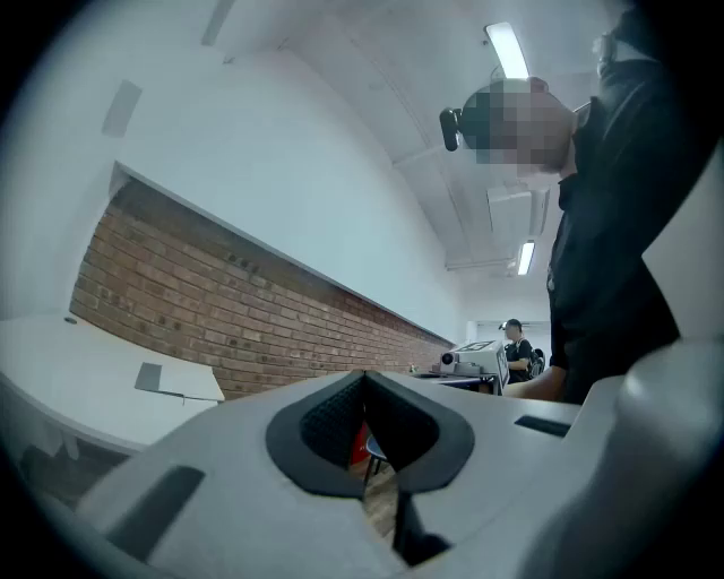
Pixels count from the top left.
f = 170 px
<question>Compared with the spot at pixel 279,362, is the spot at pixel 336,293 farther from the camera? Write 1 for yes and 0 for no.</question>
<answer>1</answer>
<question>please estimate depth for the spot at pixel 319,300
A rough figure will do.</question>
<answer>Somewhere near 4 ft.</answer>
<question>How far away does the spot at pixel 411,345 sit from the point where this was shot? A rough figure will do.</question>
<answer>Approximately 7 ft.</answer>
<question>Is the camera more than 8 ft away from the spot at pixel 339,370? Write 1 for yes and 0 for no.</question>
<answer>0</answer>
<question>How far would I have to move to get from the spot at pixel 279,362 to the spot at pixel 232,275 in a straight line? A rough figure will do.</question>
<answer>Around 2 ft, point to point.</answer>
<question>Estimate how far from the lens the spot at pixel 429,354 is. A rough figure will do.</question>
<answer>The spot at pixel 429,354 sits about 9 ft away.</answer>
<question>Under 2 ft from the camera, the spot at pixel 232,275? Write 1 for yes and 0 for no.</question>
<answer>0</answer>
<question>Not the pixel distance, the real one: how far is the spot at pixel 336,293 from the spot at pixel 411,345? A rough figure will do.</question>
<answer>It comes to 5 ft.</answer>
